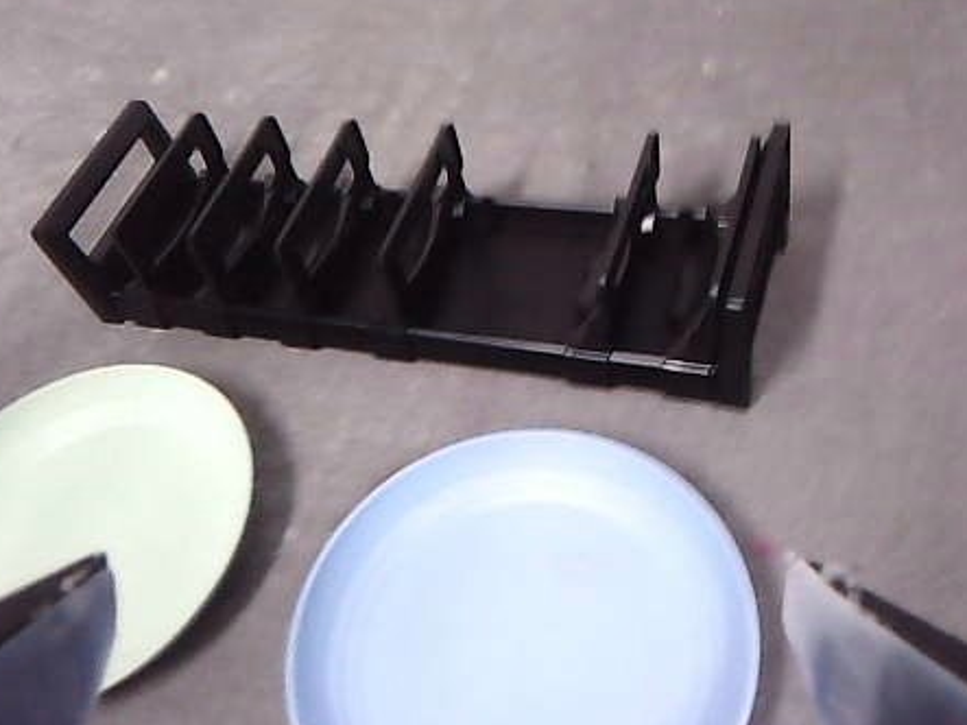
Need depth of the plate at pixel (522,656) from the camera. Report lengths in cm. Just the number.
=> 42.8
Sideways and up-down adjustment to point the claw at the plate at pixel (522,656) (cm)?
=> right 2.2, down 19.0
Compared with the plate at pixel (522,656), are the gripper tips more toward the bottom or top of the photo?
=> top
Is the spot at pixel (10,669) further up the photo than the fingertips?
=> no
